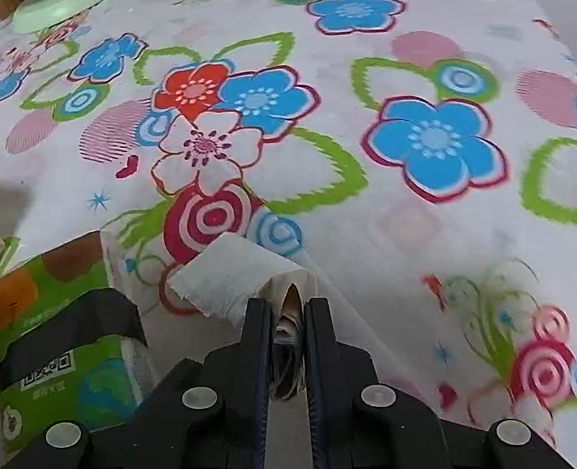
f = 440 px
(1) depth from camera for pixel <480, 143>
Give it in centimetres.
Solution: About 22.0 cm.
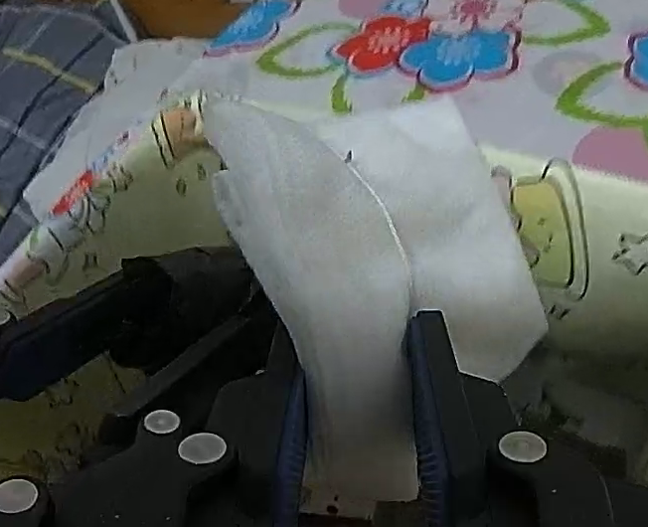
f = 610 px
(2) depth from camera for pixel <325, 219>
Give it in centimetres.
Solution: About 12.1 cm.
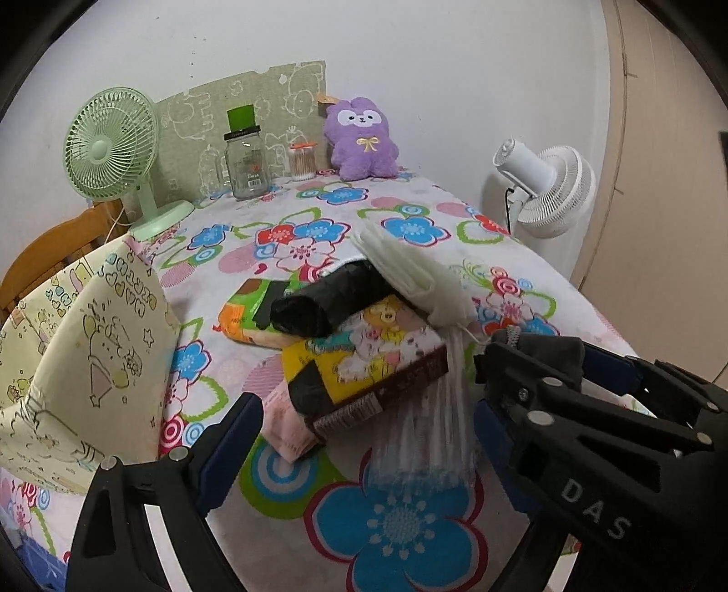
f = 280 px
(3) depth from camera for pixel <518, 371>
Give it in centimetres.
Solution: About 10.2 cm.
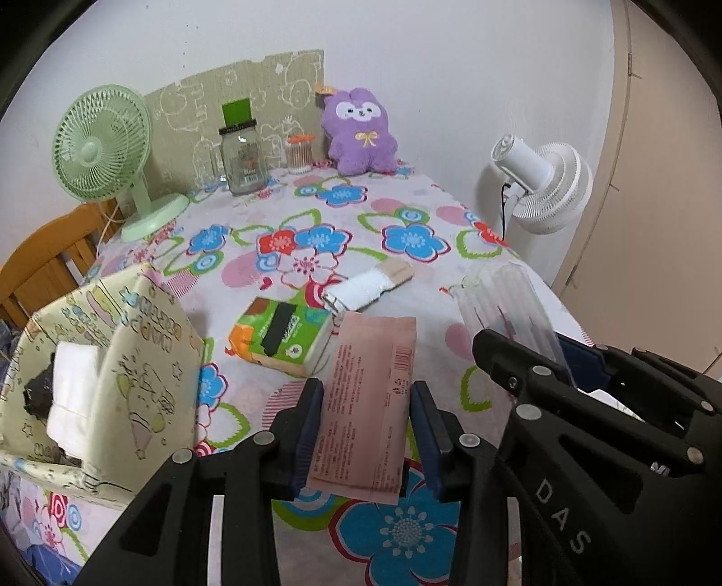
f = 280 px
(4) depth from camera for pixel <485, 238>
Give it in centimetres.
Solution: About 33.0 cm.
